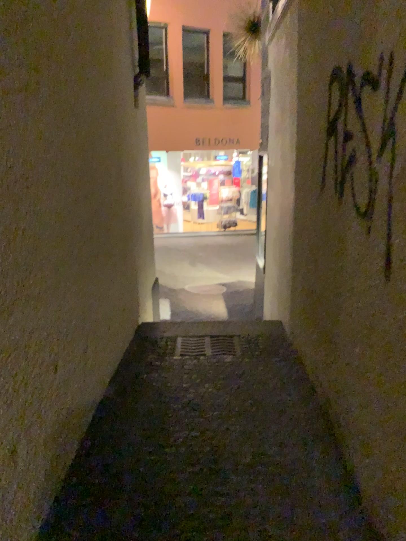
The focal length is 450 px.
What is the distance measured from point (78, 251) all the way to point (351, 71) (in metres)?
1.53

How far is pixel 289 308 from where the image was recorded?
150 inches

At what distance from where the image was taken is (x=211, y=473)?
2094mm

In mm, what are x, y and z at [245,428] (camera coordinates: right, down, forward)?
(233, 889, 2436)

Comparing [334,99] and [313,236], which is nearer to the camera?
[334,99]

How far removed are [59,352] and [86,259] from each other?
64 centimetres

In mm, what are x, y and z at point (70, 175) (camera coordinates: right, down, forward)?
(-652, -440, 2221)

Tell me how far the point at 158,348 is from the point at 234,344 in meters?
0.61

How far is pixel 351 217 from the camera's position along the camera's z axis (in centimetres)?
188

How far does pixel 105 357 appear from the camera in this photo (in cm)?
290

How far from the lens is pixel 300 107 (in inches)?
112

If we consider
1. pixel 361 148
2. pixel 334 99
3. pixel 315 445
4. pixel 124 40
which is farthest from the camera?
pixel 124 40

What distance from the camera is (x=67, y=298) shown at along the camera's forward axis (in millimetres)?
2178

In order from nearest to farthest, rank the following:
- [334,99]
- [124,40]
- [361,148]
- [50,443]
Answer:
[361,148]
[50,443]
[334,99]
[124,40]

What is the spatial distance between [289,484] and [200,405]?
80 centimetres

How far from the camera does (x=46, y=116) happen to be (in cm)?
191

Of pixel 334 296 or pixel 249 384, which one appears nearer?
pixel 334 296

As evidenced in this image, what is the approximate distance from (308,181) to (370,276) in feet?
4.01

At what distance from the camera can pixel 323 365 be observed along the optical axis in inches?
96.6

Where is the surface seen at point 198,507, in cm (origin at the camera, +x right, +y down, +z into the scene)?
(-1, 101, 188)

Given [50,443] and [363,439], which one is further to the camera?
[50,443]

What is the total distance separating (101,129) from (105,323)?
1.24 m

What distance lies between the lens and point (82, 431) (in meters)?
2.36
